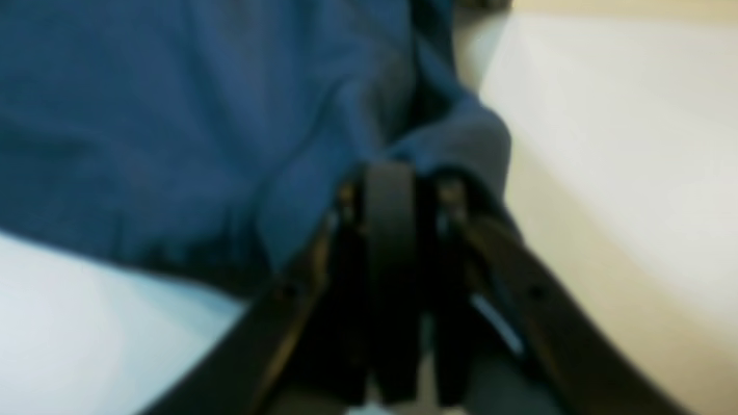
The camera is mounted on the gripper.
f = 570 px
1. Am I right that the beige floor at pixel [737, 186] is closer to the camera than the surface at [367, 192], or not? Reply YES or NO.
NO
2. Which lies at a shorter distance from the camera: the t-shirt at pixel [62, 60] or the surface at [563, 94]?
the t-shirt at pixel [62, 60]
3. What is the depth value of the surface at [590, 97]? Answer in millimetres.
360 millimetres
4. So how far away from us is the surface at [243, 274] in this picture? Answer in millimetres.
261 millimetres
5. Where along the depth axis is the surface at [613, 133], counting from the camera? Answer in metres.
0.341 metres
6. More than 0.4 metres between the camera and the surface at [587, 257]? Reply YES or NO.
NO
